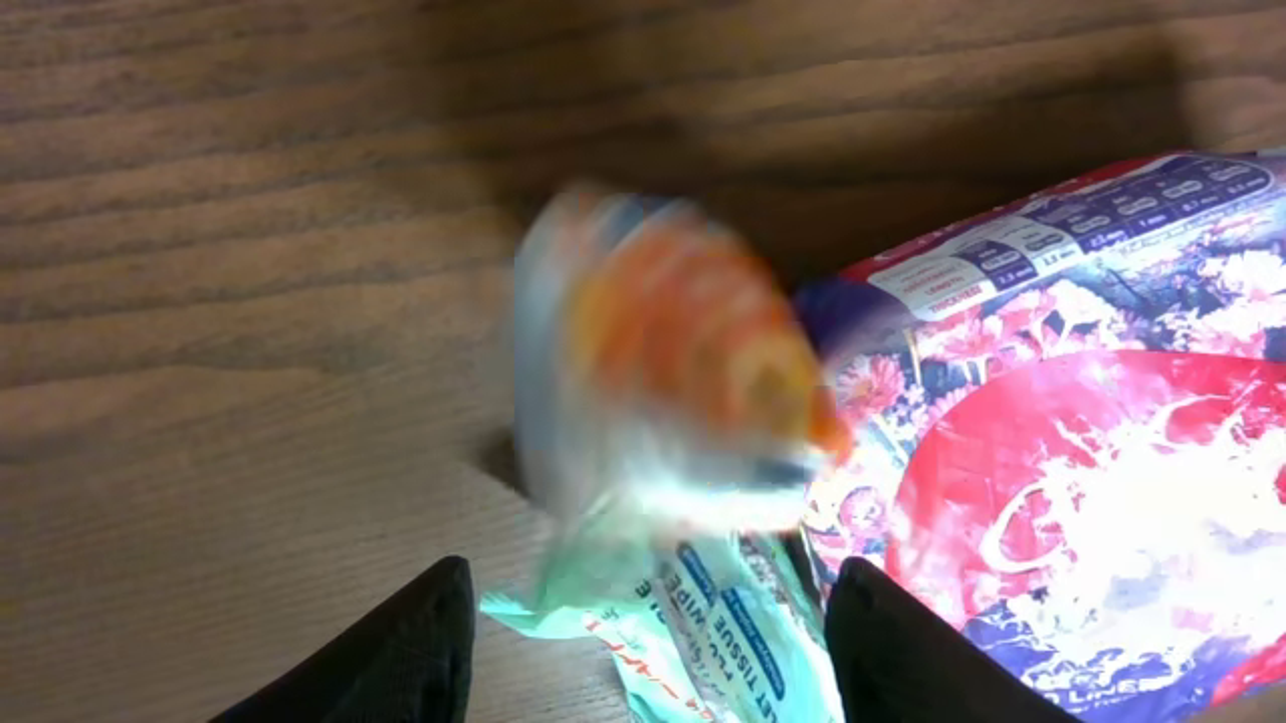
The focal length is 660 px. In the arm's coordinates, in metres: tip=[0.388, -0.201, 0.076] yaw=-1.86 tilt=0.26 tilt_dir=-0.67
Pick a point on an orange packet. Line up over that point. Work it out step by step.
Orange packet: pixel (674, 352)
Going straight down, the gripper lands at: (618, 454)
Error right in the image ≈ 0.013 m
Error up in the image ≈ 0.024 m
Image right, in the arm's axes = (cos(yaw), sin(yaw)) = (cos(-1.86), sin(-1.86)) = (-0.285, -0.958)
Image up, in the arm's axes = (-sin(yaw), cos(yaw)) = (0.958, -0.285)
Move = error right × image right + error up × image up = 0.013 × (-0.285, -0.958) + 0.024 × (0.958, -0.285) = (0.019, -0.019) m
New position = tip + move = (0.388, -0.201) + (0.019, -0.019) = (0.407, -0.220) m
Length of the move = √(0.019² + (-0.019)²) = 0.027 m
Lined up to begin with (within 0.02 m)? 0.027 ≥ 0.02, so no
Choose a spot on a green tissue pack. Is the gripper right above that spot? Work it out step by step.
Green tissue pack: pixel (704, 633)
Going straight down, the gripper lands at: (618, 454)
Error right in the image ≈ 0.018 m
Error up in the image ≈ -0.034 m
Image right, in the arm's axes = (cos(yaw), sin(yaw)) = (cos(-1.86), sin(-1.86)) = (-0.285, -0.958)
Image up, in the arm's axes = (-sin(yaw), cos(yaw)) = (0.958, -0.285)
Move = error right × image right + error up × image up = 0.018 × (-0.285, -0.958) + (-0.034) × (0.958, -0.285) = (-0.038, -0.008) m
New position = tip + move = (0.388, -0.201) + (-0.038, -0.008) = (0.350, -0.209) m
Length of the move = √((-0.038)² + (-0.008)²) = 0.039 m
Lined up (within 0.02 m)? 0.039 ≥ 0.02, so no
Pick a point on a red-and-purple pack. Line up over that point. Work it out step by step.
Red-and-purple pack: pixel (1086, 442)
Going straight down, the gripper lands at: (618, 454)
Error right in the image ≈ 0.089 m
Error up in the image ≈ 0.012 m
Image right, in the arm's axes = (cos(yaw), sin(yaw)) = (cos(-1.86), sin(-1.86)) = (-0.285, -0.958)
Image up, in the arm's axes = (-sin(yaw), cos(yaw)) = (0.958, -0.285)
Move = error right × image right + error up × image up = 0.089 × (-0.285, -0.958) + 0.012 × (0.958, -0.285) = (-0.014, -0.089) m
New position = tip + move = (0.388, -0.201) + (-0.014, -0.089) = (0.374, -0.290) m
Length of the move = √((-0.014)² + (-0.089)²) = 0.090 m
Lined up to begin with (within 0.02 m)? 0.090 ≥ 0.02, so no
